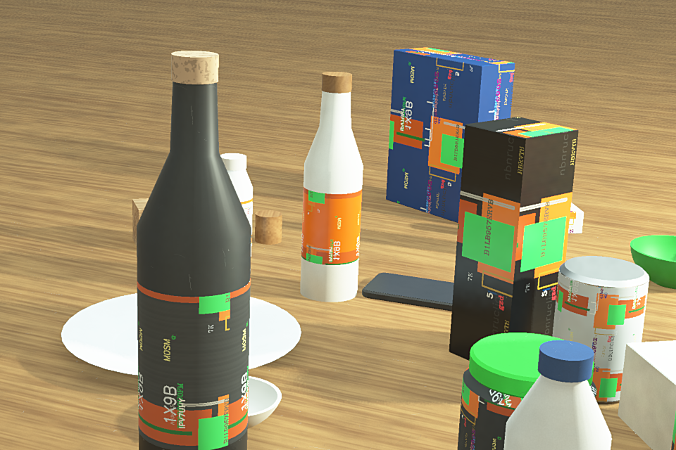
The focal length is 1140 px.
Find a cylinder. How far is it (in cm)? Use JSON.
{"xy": [268, 227], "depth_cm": 134.6}
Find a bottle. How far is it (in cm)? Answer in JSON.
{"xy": [193, 281], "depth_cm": 72.9}
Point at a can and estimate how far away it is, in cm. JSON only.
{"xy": [601, 314], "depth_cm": 92.8}
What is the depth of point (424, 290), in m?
1.190
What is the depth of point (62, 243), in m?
1.324
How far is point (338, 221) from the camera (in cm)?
114.6
